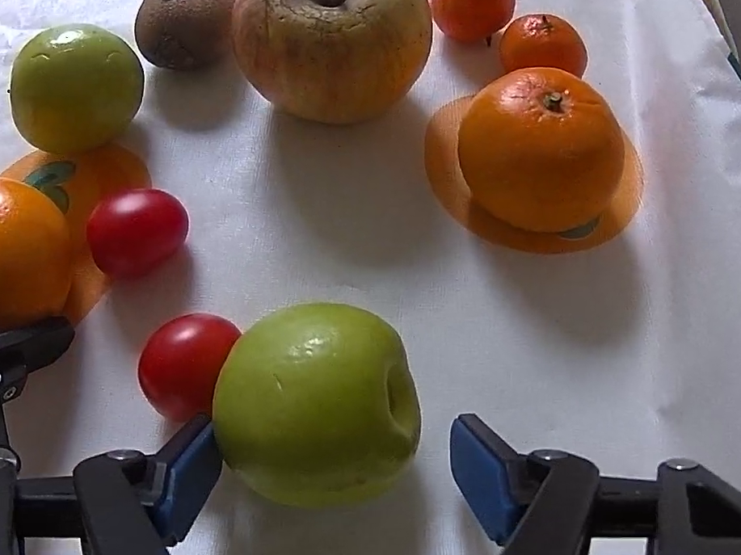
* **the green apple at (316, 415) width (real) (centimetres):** 4.9
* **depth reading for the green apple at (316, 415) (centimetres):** 13.1
